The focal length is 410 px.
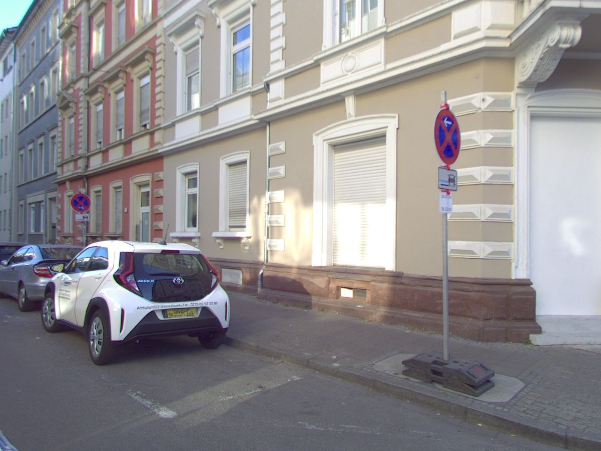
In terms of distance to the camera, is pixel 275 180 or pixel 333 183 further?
pixel 275 180

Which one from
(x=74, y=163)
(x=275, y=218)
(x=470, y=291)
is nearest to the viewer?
(x=470, y=291)

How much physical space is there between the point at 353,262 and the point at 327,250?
23.6 inches

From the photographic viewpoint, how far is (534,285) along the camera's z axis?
18.9 feet

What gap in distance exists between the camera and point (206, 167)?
1167cm

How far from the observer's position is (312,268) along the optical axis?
8.25 metres

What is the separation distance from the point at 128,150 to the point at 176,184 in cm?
403

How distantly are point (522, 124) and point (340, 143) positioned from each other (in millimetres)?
3425

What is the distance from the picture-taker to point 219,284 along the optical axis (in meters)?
5.84

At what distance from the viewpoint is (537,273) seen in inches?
238

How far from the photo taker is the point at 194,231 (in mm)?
12471

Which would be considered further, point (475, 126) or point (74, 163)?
point (74, 163)

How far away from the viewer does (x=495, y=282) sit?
5.81m

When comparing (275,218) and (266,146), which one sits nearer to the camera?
(275,218)

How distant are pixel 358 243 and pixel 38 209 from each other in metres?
24.1

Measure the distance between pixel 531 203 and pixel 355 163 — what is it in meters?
3.22

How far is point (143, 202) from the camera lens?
15438mm

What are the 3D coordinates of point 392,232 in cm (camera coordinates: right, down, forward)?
(160, 11, 701)

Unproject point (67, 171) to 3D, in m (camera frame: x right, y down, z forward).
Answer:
(-11.33, -2.56, 20.12)

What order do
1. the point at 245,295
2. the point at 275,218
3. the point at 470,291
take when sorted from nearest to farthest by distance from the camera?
the point at 470,291 → the point at 275,218 → the point at 245,295

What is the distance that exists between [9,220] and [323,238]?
30.9m

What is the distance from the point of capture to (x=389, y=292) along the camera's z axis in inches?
271

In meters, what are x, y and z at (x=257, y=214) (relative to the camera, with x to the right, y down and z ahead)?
(-1.05, -0.25, 9.97)
